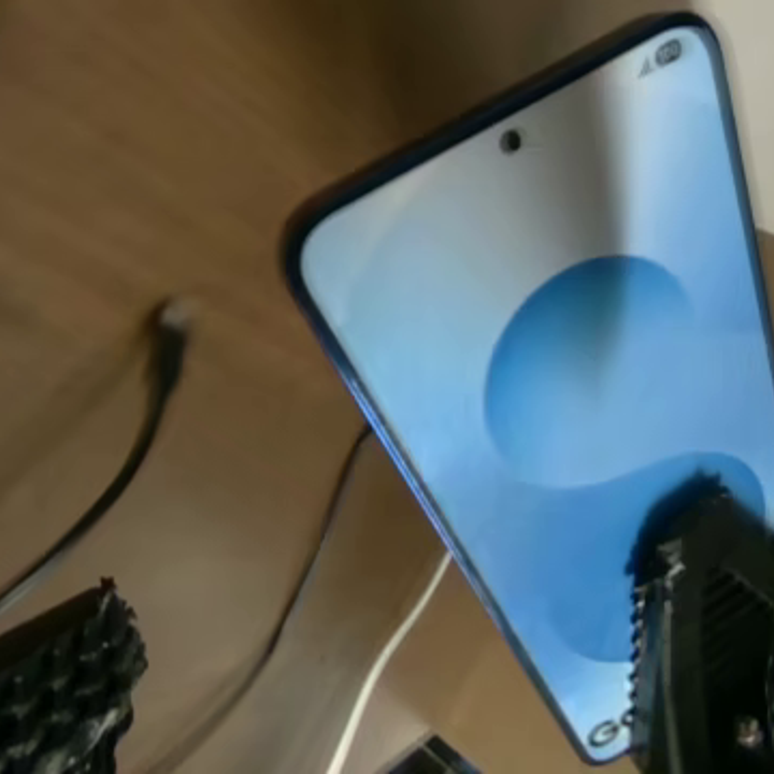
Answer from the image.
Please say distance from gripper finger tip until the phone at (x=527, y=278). It's 5.5 centimetres.
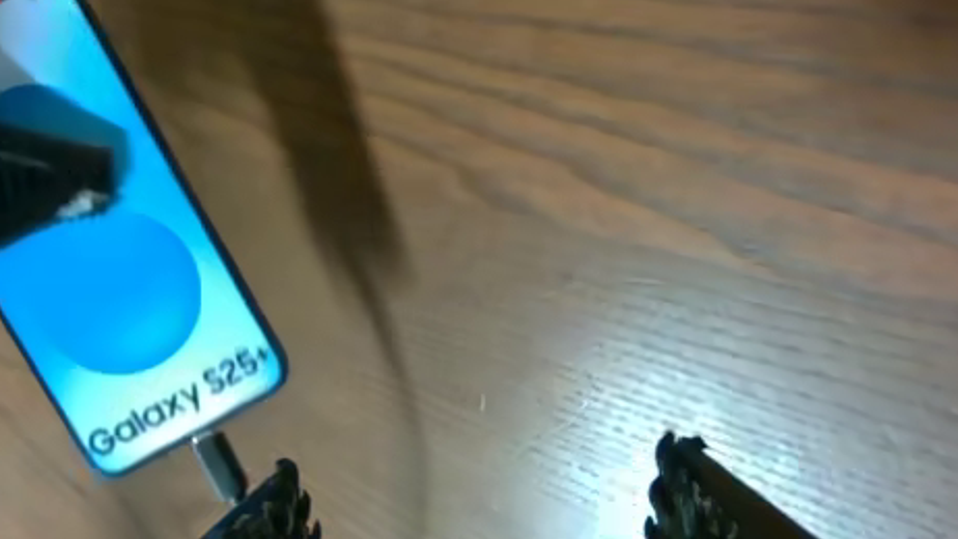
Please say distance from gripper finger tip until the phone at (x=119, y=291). It's 17.6 centimetres.
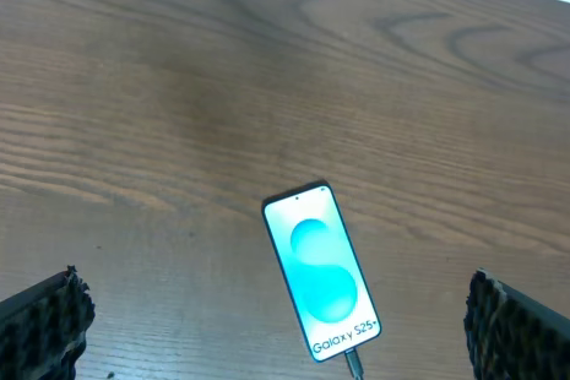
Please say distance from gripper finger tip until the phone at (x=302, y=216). It's 30.4 centimetres.
